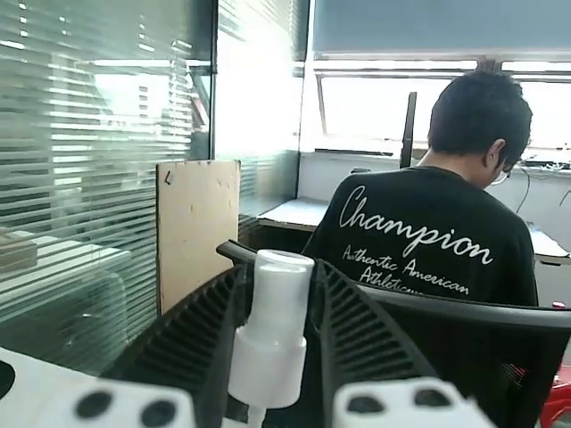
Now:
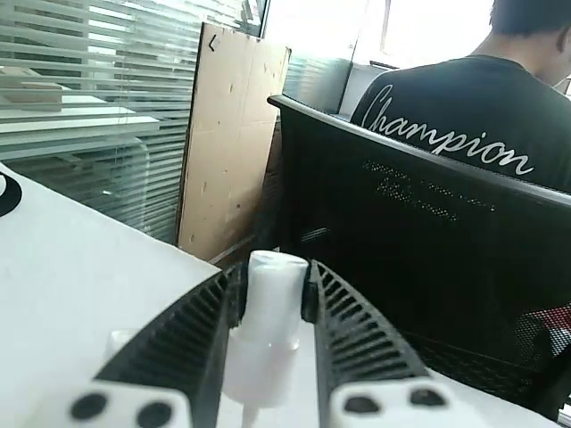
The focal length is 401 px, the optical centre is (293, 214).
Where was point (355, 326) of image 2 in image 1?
on the gripper
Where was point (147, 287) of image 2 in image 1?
out of view
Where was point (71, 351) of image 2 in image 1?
out of view
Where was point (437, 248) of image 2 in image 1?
hidden
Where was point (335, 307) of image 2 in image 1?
on the gripper
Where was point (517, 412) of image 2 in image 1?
out of view
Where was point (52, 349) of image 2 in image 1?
out of view
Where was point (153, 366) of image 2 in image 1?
on the gripper
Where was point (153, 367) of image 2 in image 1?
on the gripper
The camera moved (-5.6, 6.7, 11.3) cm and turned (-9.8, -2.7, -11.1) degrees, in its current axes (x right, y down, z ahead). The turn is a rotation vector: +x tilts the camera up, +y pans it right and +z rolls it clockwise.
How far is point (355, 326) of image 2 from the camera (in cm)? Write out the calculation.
Same point in image 1: it moves with the camera, so can't triangulate
Depth by eye ≈ 10.1 cm
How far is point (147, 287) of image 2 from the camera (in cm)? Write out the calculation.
Same point in image 1: out of view, so can't triangulate
Depth by eye ≈ 39.1 cm
